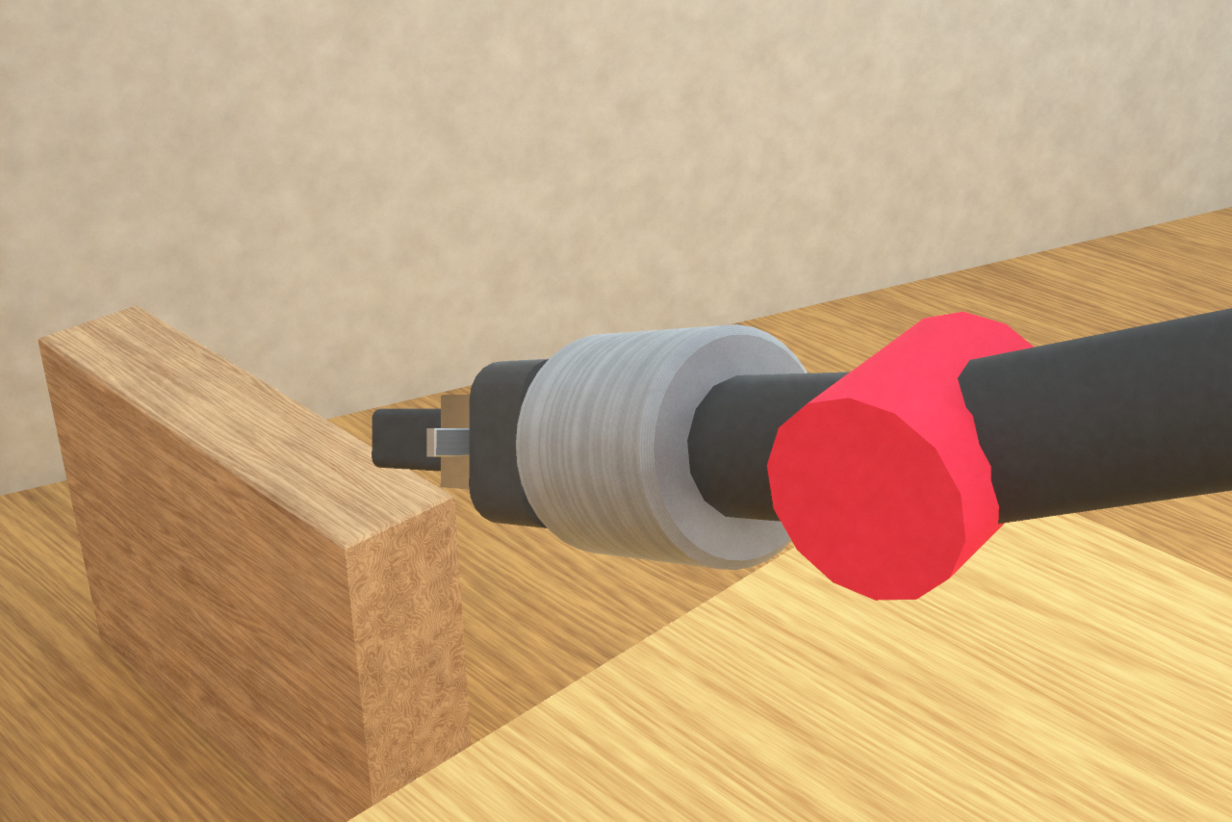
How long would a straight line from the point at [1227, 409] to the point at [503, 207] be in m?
2.62 m
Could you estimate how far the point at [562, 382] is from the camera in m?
0.48 m
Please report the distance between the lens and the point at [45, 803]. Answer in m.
2.04 m
